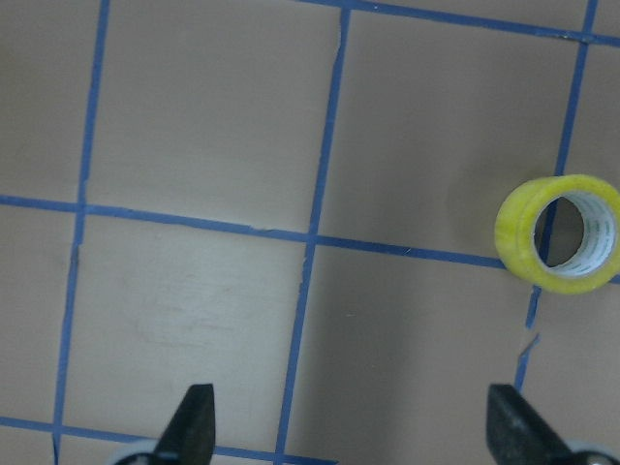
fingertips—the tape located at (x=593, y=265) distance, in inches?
14.9 in

